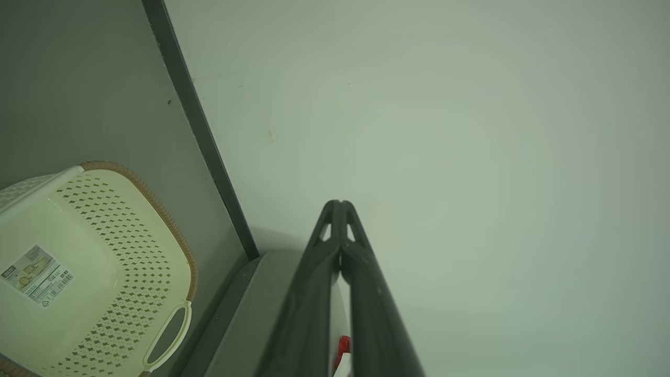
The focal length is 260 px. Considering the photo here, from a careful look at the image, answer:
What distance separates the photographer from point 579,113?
0.460 m

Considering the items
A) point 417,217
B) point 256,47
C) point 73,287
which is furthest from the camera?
point 417,217

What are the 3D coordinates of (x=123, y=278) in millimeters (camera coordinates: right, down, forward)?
(-378, 141, 433)

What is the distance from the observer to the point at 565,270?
2.106 feet

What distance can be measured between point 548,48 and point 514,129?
149 mm

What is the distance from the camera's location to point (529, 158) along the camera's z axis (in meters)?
0.532

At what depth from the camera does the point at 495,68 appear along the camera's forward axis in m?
0.464

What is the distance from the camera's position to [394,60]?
0.506 meters

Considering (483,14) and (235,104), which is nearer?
(483,14)

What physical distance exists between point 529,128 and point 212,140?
0.730 m

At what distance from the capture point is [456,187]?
1.952 feet

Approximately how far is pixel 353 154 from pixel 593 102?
1.574 ft

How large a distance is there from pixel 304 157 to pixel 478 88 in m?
0.410

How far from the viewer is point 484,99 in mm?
495

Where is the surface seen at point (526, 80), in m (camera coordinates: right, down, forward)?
(0.356, -0.224, 0.460)

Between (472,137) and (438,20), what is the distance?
9.42 inches

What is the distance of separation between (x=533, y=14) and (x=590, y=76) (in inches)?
6.06

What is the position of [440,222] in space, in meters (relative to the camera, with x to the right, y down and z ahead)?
(0.269, 0.059, 0.655)

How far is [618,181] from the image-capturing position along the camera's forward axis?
498mm

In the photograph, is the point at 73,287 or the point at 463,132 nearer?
the point at 73,287

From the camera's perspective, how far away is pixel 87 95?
41.9cm

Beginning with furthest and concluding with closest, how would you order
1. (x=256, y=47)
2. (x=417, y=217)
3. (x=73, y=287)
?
(x=417, y=217)
(x=256, y=47)
(x=73, y=287)

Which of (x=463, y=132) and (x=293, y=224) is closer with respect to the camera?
(x=463, y=132)
